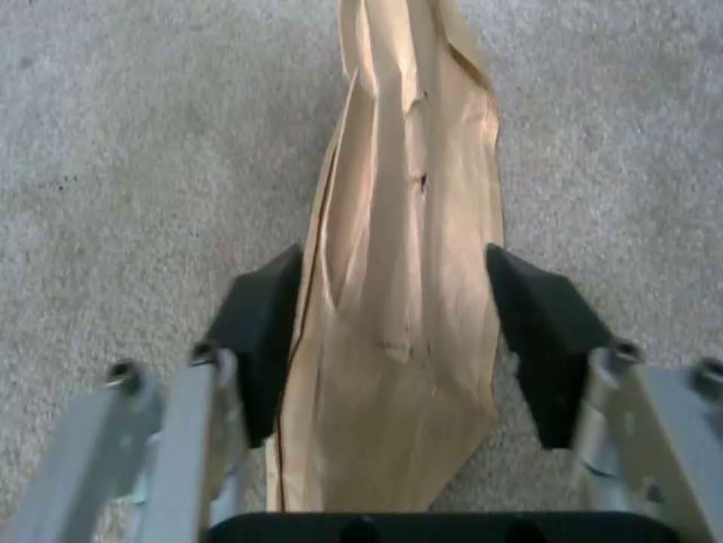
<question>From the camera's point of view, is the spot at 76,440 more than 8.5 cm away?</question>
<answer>No</answer>
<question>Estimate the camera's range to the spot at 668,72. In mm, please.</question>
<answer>The spot at 668,72 sits 191 mm from the camera.</answer>
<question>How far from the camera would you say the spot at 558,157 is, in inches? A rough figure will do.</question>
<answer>The distance from the camera to the spot at 558,157 is 7 in.</answer>
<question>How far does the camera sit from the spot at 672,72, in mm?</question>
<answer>The spot at 672,72 is at a depth of 191 mm.</answer>
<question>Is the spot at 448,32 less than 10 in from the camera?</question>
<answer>Yes</answer>
